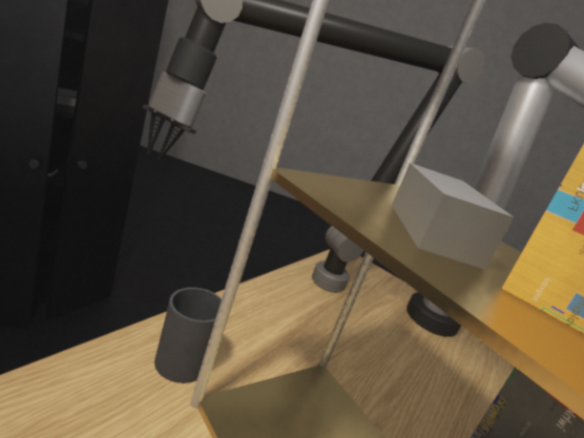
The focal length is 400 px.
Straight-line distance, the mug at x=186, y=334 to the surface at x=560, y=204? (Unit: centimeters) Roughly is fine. I get 39 cm.
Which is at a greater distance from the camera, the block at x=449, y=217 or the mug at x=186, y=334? The mug, by depth.
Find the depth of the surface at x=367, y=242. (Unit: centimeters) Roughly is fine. Roughly 28 cm from the viewpoint.
